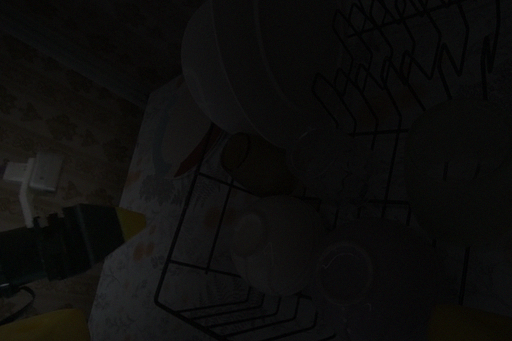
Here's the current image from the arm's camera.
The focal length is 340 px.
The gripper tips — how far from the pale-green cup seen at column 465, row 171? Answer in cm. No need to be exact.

16 centimetres

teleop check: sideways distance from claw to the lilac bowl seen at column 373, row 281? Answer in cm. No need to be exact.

9 centimetres right

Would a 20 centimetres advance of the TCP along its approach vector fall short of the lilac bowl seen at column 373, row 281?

no

